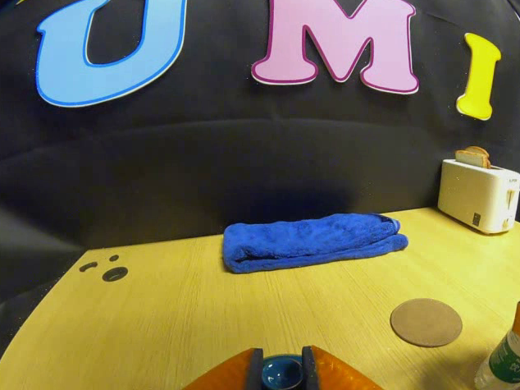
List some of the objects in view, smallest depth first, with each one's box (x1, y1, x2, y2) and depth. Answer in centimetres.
1. round brown coaster: [390, 298, 463, 347], 26.1 cm
2. blue towel: [223, 213, 408, 273], 44.4 cm

